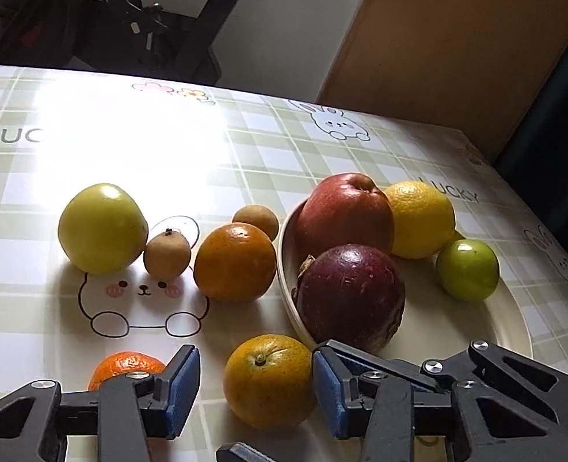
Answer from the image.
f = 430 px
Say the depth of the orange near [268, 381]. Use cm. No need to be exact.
17 centimetres

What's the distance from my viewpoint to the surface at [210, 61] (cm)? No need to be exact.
100 centimetres

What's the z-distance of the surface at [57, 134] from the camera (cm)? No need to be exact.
29 centimetres

